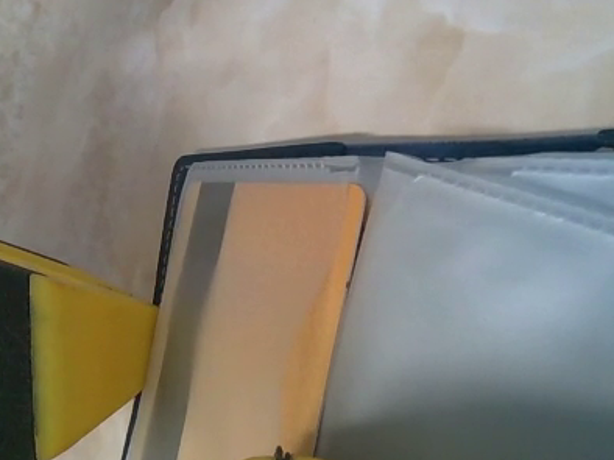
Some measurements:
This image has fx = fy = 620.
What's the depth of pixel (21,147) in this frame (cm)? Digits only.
25.3
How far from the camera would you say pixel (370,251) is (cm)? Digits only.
10.3
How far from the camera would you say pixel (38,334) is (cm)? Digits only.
10.7
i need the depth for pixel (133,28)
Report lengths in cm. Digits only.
19.8
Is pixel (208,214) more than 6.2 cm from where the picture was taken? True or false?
true
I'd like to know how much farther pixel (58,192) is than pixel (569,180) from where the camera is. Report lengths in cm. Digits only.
13.1
